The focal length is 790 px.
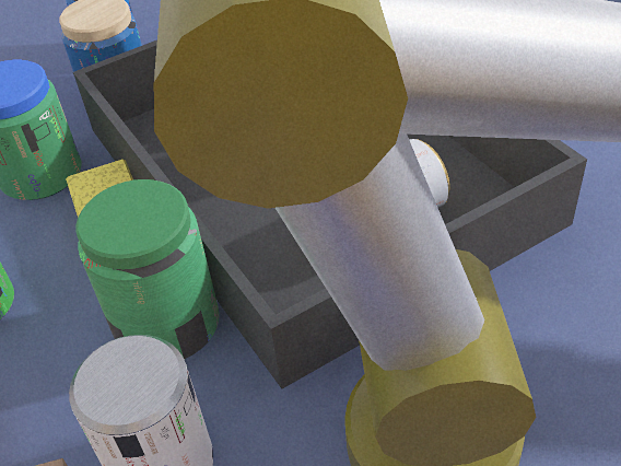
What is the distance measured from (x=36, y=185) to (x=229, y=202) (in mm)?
188

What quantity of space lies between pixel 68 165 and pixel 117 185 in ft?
0.69

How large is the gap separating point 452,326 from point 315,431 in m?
0.20

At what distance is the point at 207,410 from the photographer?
23.46 inches

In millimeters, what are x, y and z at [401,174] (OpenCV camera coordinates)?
(40, -26, 351)

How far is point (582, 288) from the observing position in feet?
2.14

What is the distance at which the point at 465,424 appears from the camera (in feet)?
1.49

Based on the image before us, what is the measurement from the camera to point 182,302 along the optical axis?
0.58 m

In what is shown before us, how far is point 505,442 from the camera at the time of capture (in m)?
0.47

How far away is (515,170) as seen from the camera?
2.381 feet

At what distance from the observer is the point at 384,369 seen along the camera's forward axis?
45.1 cm

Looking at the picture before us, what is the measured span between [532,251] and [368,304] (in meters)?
0.33

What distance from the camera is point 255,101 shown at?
283 millimetres

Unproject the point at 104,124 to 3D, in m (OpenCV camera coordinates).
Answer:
(-0.201, -0.106, 0.773)

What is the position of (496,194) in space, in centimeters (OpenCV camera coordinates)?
(17.2, -3.6, 73.4)

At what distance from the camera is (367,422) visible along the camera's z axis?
0.54m

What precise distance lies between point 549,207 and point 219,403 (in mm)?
314
